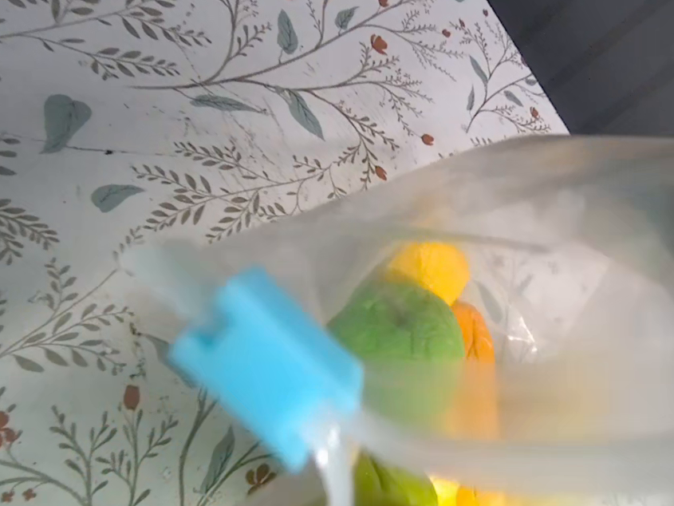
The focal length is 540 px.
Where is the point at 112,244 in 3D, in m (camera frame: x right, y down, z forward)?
(-0.101, -0.003, 0.263)

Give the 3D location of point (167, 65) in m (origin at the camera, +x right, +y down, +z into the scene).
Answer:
(-0.089, -0.094, 0.310)

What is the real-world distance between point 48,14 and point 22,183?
87 millimetres

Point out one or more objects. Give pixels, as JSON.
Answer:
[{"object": "blue slider", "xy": [263, 365]}]

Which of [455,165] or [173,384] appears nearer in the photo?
[173,384]

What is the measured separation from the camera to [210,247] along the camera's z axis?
0.932ft

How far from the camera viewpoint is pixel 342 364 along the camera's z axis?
0.290ft

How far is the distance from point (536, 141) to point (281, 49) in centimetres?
22.9

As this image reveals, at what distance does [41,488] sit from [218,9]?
25.5 cm

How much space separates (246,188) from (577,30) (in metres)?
0.395

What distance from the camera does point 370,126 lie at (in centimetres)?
36.9

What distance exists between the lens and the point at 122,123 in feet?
0.941

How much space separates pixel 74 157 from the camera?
0.270 metres

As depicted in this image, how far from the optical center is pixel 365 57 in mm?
389

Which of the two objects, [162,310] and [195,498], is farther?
[162,310]

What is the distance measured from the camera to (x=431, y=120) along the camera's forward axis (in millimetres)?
401

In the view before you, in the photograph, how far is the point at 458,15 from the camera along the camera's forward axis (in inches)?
18.26
